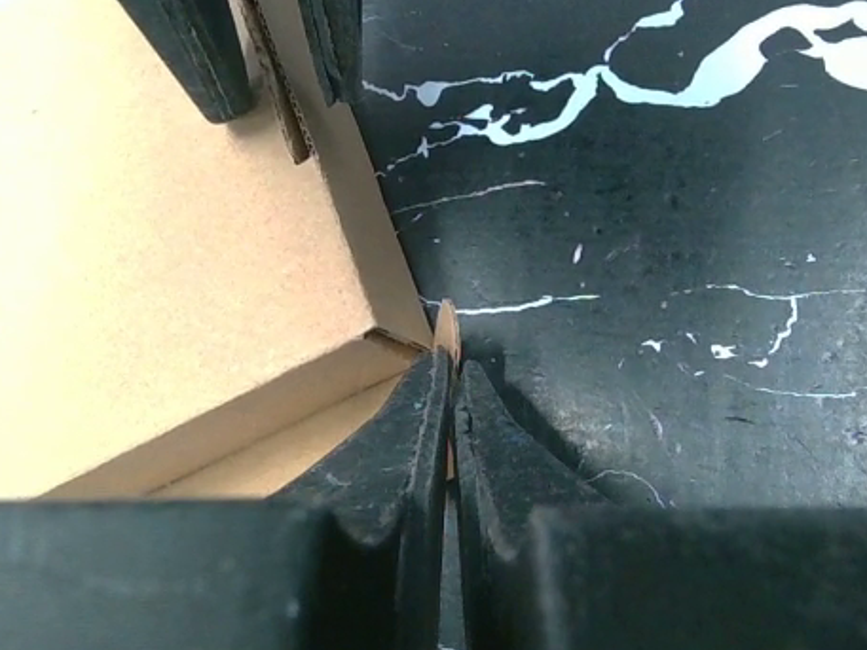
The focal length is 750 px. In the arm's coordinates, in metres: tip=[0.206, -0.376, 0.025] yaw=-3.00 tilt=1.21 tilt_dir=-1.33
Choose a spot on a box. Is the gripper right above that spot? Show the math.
Box: at (116, 290)
Where the gripper would land: (466, 390)
Error right in the picture ~ -0.068 m
Error up in the picture ~ 0.019 m
Picture right, in the arm's axes = (cos(yaw), sin(yaw)) = (cos(-3.00), sin(-3.00)) = (-0.990, -0.141)
Picture up, in the arm's axes = (-sin(yaw), cos(yaw)) = (0.141, -0.990)
Move = error right * picture right + error up * picture up = -0.068 * (-0.990, -0.141) + 0.019 * (0.141, -0.990) = (0.070, -0.009) m
New position = tip + move = (0.206, -0.376) + (0.070, -0.009) = (0.276, -0.385) m
Length of the move = sqrt(0.070**2 + (-0.009)**2) = 0.071 m
Lined up (within 0.02 m)? 0.071 >= 0.02, so no
